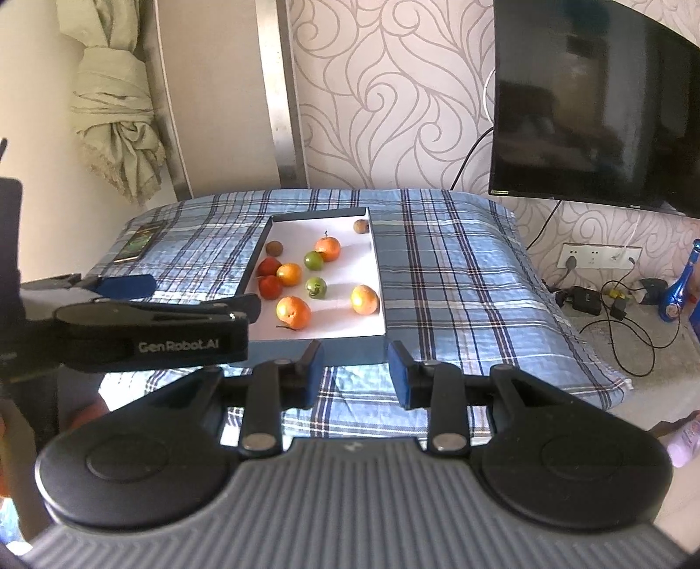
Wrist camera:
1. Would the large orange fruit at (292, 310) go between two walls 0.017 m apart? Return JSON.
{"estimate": false}
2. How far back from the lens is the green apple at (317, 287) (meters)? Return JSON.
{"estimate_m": 0.394}
